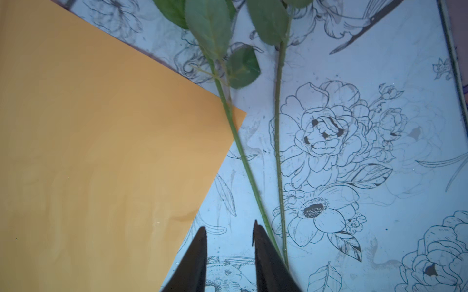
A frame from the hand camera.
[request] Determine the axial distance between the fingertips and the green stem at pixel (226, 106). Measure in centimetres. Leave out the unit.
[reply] 10.9
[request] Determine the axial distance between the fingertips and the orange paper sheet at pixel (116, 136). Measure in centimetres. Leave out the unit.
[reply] 10.6
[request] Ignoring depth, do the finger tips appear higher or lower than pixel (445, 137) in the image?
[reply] Lower
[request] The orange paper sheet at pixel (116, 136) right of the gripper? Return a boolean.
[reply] False
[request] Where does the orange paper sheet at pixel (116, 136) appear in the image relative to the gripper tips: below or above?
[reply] Above
